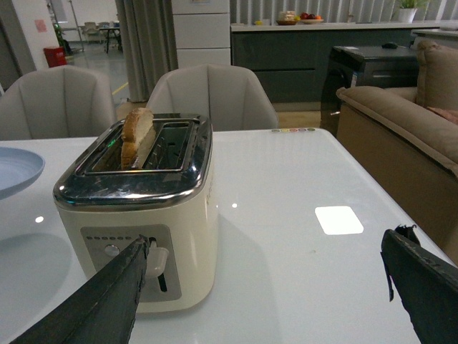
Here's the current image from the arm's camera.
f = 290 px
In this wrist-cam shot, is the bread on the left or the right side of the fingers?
Left.
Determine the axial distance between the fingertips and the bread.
Roughly 24.8 cm.
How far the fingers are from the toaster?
Roughly 17.2 cm.
